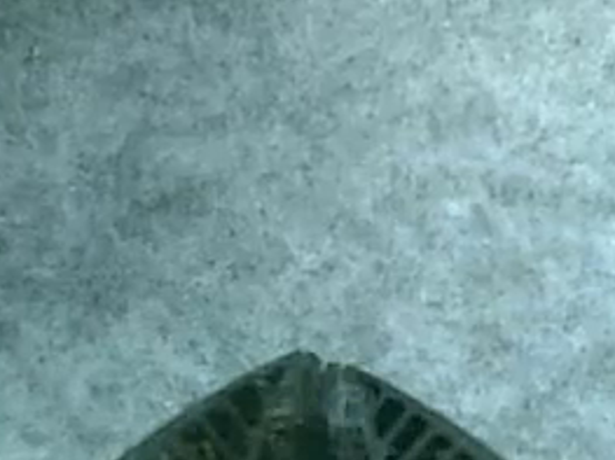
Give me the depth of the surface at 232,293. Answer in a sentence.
Along the camera's viewing axis, the surface at 232,293 is 159 mm out.
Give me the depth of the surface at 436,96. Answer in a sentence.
Along the camera's viewing axis, the surface at 436,96 is 159 mm out.
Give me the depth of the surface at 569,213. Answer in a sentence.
Along the camera's viewing axis, the surface at 569,213 is 150 mm out.
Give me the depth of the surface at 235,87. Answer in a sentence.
Along the camera's viewing axis, the surface at 235,87 is 167 mm out.
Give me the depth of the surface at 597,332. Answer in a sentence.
Along the camera's viewing axis, the surface at 597,332 is 145 mm out.
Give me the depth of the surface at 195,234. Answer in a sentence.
Along the camera's viewing axis, the surface at 195,234 is 163 mm out.
